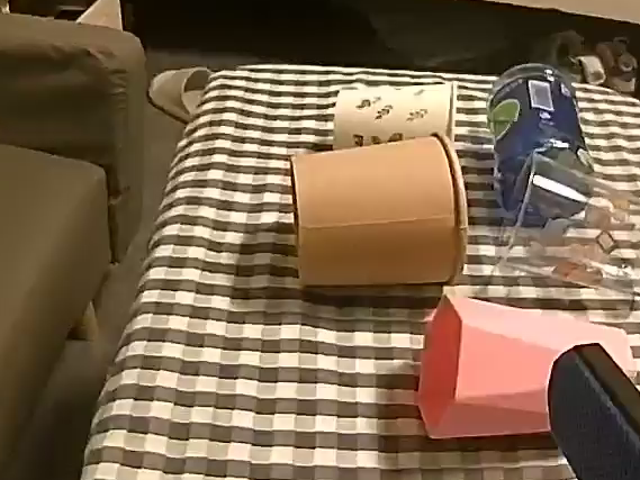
the brown paper cup @ 378,215 physical width ... 0.09 meters
